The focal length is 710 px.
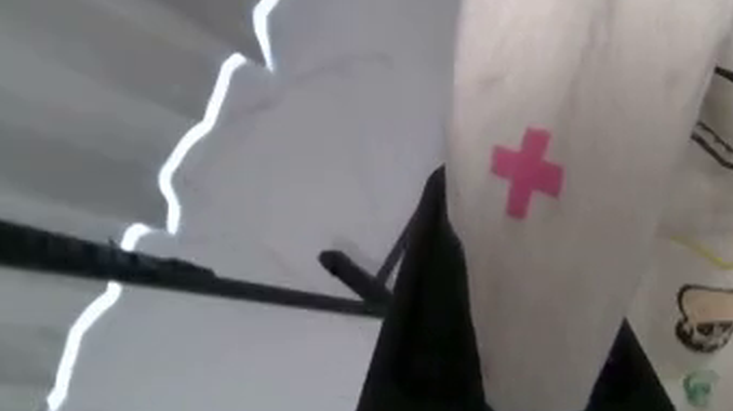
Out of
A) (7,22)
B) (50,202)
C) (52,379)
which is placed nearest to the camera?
(7,22)

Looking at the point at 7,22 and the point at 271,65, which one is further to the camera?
the point at 271,65

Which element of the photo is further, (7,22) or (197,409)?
(197,409)

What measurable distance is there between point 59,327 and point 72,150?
0.437 m

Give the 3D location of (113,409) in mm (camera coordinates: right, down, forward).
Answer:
(-535, 438, 1543)

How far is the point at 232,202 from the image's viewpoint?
1.491m

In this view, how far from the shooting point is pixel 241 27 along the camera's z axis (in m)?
1.498

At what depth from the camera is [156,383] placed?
1.490m

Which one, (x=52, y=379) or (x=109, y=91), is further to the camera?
(x=52, y=379)

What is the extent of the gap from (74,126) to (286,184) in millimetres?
417

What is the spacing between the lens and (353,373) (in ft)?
4.076

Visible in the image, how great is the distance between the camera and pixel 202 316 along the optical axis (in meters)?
1.467

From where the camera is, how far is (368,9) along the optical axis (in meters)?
1.413

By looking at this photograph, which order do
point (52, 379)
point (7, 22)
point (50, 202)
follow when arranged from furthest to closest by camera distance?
point (52, 379), point (50, 202), point (7, 22)

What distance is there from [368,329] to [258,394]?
269 mm

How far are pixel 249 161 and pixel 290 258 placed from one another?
246 mm

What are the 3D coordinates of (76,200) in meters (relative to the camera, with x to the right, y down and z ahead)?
(-0.564, -0.010, 1.424)

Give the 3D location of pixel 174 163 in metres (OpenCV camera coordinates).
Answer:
(-0.421, -0.092, 1.591)

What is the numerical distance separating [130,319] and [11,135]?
18.77 inches

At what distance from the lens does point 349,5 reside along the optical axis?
1442 millimetres

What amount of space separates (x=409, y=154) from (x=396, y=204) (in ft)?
0.310

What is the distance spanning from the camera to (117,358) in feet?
5.152

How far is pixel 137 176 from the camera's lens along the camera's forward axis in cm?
153.3
